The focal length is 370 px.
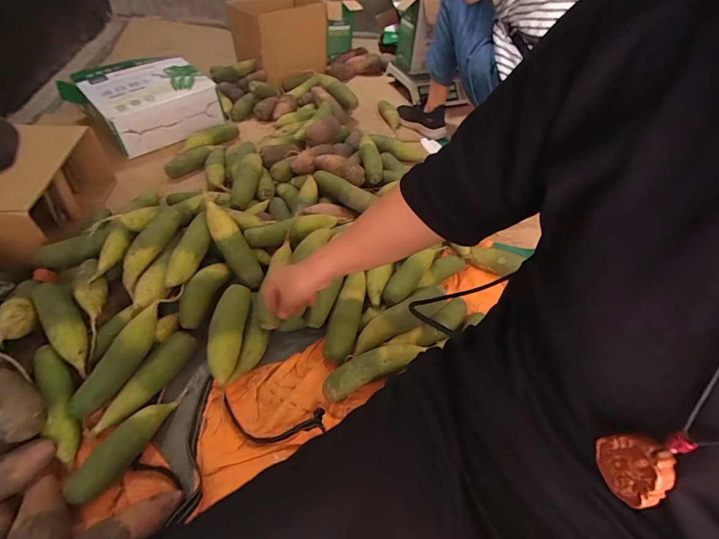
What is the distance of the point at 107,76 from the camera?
124.8 centimetres

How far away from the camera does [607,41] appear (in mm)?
174

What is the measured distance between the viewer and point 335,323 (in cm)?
75.3

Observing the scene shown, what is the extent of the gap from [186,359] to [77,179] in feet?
2.286

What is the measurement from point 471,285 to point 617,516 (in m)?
0.723

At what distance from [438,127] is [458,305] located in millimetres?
815

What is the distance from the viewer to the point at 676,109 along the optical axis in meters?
0.155

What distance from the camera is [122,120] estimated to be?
1.129 meters

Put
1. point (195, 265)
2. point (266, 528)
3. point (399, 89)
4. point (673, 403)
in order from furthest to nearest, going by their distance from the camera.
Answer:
point (399, 89) → point (195, 265) → point (266, 528) → point (673, 403)

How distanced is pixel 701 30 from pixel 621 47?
0.090ft

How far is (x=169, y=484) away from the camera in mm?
598

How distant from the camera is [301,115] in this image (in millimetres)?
1350

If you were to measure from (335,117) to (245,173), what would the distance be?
1.525ft

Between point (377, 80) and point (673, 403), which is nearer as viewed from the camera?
point (673, 403)

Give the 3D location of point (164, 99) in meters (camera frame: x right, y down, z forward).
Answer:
(-0.613, -0.532, 1.167)

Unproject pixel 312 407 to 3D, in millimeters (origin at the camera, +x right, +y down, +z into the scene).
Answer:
(-87, 259, 695)

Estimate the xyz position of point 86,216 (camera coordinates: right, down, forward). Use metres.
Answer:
(-0.746, -0.146, 1.016)

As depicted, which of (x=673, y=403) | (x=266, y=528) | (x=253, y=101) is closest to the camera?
(x=673, y=403)

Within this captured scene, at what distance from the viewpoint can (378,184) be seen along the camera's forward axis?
41.15 inches

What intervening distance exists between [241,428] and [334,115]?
3.386 feet

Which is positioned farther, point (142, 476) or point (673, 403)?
point (142, 476)

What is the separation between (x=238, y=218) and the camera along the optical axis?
87.4cm

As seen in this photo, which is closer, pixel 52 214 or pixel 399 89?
pixel 52 214
